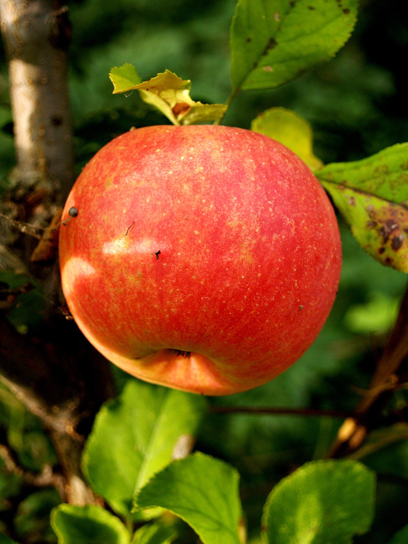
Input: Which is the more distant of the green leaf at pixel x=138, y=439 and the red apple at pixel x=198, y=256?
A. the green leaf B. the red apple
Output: A
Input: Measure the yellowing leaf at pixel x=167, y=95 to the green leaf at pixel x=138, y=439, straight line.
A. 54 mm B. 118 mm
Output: B
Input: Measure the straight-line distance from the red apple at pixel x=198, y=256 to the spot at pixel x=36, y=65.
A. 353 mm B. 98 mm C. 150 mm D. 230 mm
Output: B
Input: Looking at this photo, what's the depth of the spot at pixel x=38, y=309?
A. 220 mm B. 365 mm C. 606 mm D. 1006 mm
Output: A
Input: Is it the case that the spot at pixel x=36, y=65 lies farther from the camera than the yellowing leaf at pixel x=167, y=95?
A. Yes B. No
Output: A
